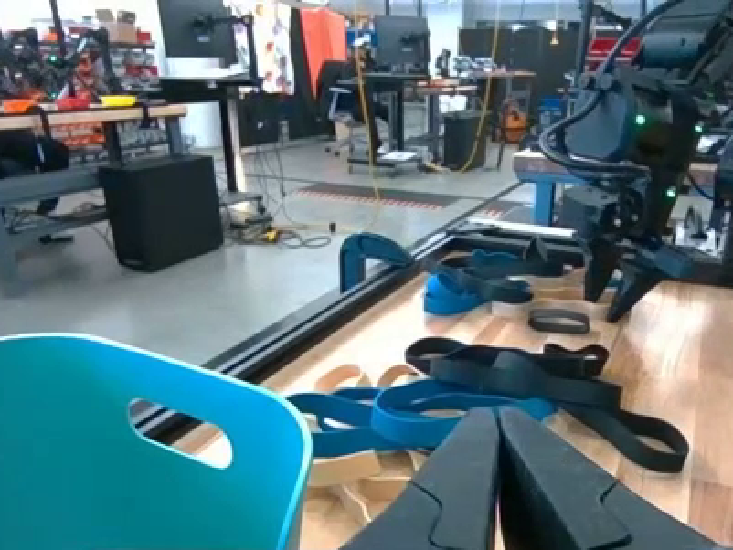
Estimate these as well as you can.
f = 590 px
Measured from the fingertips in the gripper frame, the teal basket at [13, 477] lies 21 centimetres left, 10 centimetres down and 13 centimetres forward.
